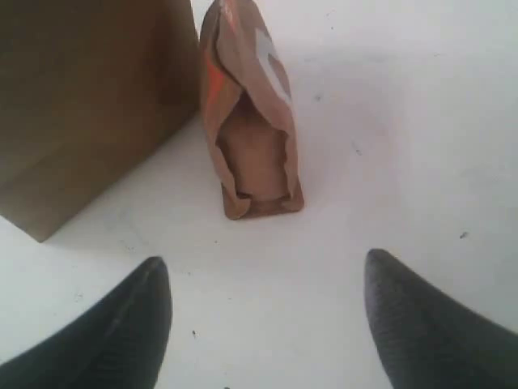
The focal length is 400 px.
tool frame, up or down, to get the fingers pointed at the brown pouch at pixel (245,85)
up
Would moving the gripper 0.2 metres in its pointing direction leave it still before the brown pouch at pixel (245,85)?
no
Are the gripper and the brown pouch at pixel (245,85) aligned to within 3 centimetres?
no
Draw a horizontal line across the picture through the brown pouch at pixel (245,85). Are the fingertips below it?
yes
